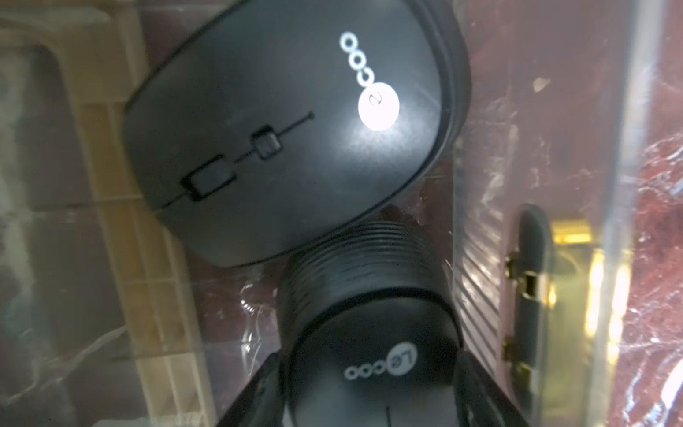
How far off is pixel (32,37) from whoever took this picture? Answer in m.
0.112m
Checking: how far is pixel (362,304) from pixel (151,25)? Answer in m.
0.113m
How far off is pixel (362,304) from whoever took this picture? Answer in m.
0.080m
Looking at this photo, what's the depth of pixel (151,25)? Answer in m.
0.105m
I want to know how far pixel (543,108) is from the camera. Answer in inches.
3.7in
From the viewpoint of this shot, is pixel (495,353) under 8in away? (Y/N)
Y
